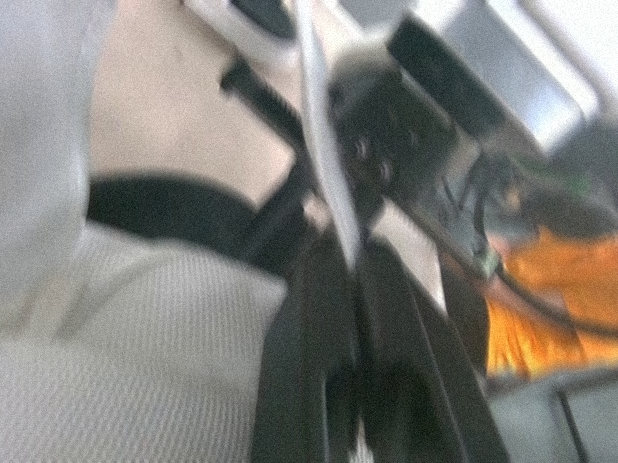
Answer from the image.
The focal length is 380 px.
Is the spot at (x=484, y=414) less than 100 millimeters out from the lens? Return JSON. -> {"value": true}
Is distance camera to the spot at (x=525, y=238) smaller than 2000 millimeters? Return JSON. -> {"value": true}
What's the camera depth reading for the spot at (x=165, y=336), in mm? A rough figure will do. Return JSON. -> {"value_mm": 83}
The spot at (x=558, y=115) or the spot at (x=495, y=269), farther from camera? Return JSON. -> {"value": "spot at (x=495, y=269)"}
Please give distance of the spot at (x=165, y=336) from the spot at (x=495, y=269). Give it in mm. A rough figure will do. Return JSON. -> {"value_mm": 103}
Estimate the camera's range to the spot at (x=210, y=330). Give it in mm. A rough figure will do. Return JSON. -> {"value_mm": 87}
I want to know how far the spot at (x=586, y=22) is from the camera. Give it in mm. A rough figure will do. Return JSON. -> {"value_mm": 69}
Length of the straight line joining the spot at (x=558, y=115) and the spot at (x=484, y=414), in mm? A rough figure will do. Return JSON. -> {"value_mm": 59}
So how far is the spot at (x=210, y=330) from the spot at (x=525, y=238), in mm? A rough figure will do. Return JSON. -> {"value_mm": 1065}
